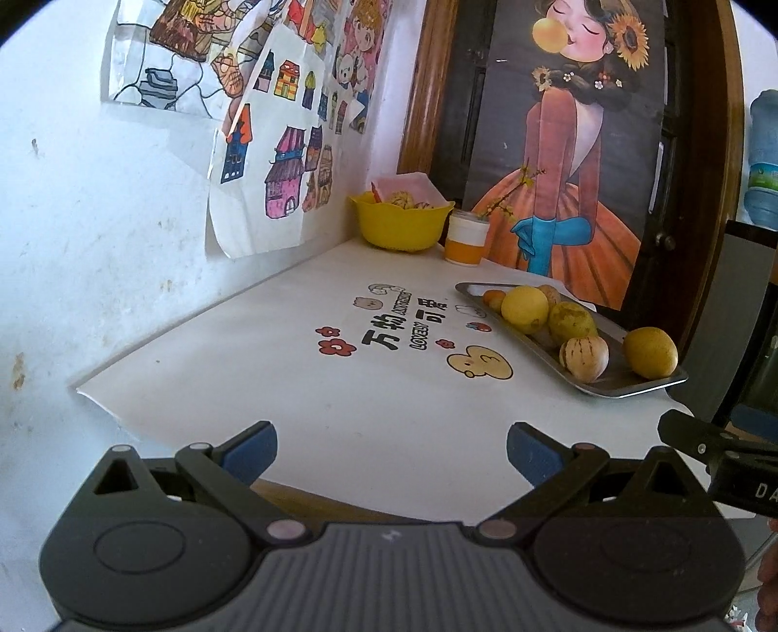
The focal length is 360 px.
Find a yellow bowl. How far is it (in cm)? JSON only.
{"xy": [390, 227], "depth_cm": 65.4}
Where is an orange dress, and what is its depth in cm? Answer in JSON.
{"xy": [595, 271], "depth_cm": 98.5}
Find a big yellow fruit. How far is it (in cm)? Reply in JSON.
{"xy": [649, 349], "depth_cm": 30.5}
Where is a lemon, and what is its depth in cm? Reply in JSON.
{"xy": [571, 319], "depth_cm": 34.4}
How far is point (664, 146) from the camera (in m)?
0.778
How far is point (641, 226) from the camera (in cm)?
89.8
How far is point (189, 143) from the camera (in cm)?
22.2
